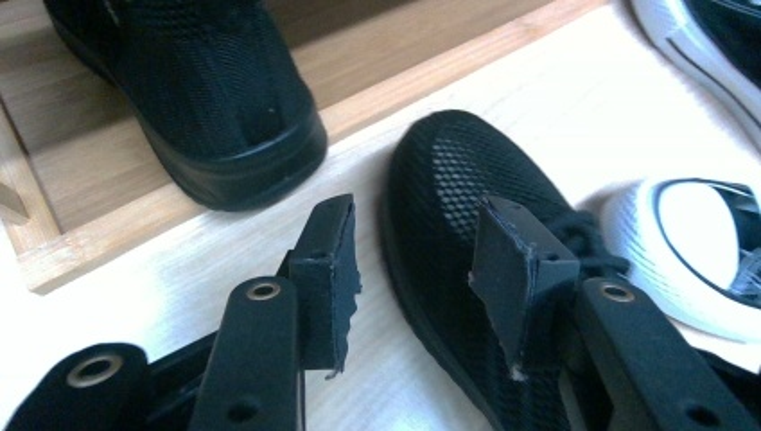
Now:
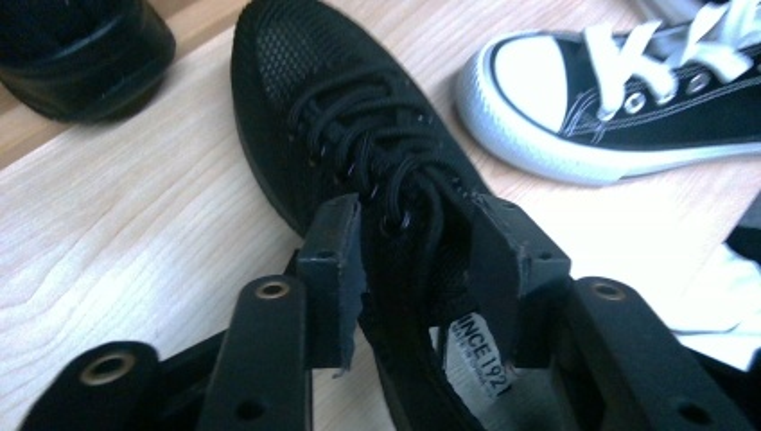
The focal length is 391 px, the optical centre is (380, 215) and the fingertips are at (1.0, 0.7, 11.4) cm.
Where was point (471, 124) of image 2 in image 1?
[614, 244]
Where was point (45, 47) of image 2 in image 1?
[235, 147]
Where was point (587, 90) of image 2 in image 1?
[755, 249]
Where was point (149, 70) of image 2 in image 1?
[308, 170]
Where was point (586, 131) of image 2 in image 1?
[751, 293]
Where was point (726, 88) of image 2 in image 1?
out of view
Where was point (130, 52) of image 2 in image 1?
[299, 154]
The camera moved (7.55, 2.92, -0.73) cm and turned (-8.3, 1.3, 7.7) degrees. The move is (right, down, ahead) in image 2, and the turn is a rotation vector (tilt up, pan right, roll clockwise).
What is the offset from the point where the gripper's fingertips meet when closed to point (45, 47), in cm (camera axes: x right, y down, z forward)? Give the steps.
Match in image 1: (235, 147)
Lens distortion: small
With the camera's turn undone = (235, 147) rotated by (8.3, -1.3, -7.7) degrees = (208, 108)
Shift in x = 208 - 45 = 163 px
Pixels from centre = 208 - 380 = -172 px
Depth = (focal length × move right - pixels from centre × move ahead) / shift = (391 × 7.55 - (-172) × (-0.73)) / 163 = (2952.05 - 125.56) / 163 = 2826.49 / 163 = 17.3 cm
Right of the camera ≈ -15.0 cm
Down from the camera ≈ -7.5 cm
Offset = (right, down, depth) - fingertips = (-15.0, -7.5, 17.3) - (1.0, 0.7, 11.4) = (-16.0, -8.2, 5.9) cm
Between the fingers? no
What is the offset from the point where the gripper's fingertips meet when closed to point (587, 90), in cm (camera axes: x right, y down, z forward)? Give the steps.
Match in image 1: (755, 249)
Lens distortion: small
With the camera's turn undone = (755, 249) rotated by (8.3, -1.3, -7.7) degrees = (738, 143)
Shift in x = 738 - 587 = 151 px
Pixels from centre = 738 - 380 = 358 px
Depth = (focal length × move right - pixels from centre × move ahead) / shift = (391 × 7.55 - 358 × (-0.73)) / 151 = (2952.05 - (-261.34)) / 151 = 3213.39 / 151 = 21.3 cm
Right of the camera ≈ 11.4 cm
Down from the camera ≈ -6.9 cm
Offset = (right, down, depth) - fingertips = (11.4, -6.9, 21.3) - (1.0, 0.7, 11.4) = (10.4, -7.6, 9.9) cm
Between the fingers? no
